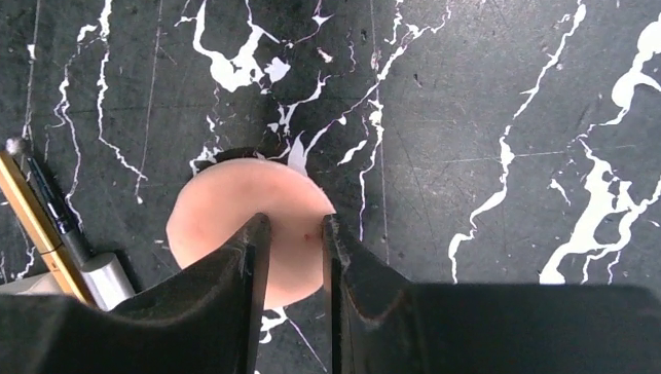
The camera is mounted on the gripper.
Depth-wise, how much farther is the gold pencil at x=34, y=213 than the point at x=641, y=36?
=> 3.0 centimetres
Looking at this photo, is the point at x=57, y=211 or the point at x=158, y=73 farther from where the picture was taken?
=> the point at x=57, y=211
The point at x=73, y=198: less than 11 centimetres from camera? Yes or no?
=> no
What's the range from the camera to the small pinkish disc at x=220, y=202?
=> 14.7 centimetres
